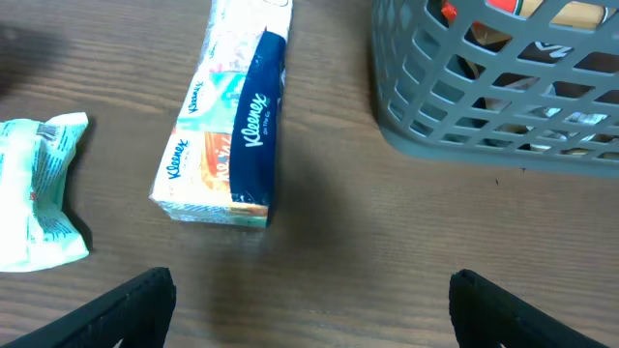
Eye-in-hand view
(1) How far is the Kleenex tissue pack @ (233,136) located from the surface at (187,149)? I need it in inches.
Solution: The distance is about 1.2 in.
